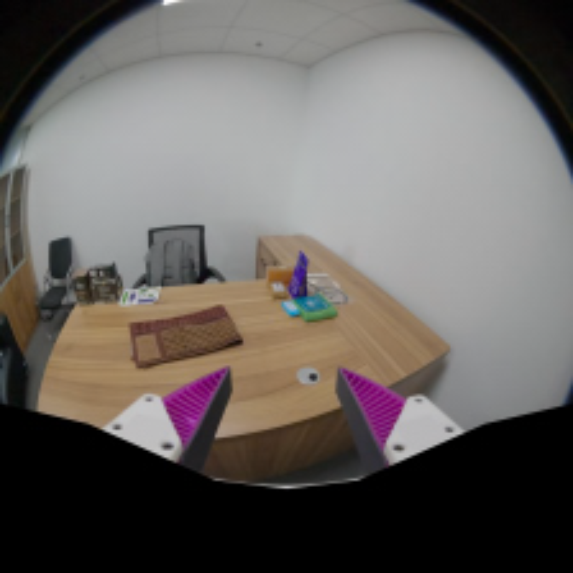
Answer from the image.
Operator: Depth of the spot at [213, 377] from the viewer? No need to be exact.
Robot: The spot at [213, 377] sits about 0.13 metres away.
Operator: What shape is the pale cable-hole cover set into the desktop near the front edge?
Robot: Round
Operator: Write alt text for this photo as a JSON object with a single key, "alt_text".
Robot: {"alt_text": "Fisheye view of an office desk with a patterned brown cloth and small colourful items on it, with an office chair behind and gripper fingers in the foreground."}
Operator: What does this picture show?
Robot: A wide-angle view of an office with a wooden desk holding a folded brown cloth and assorted small items, seen from above a gripper with two fingers.
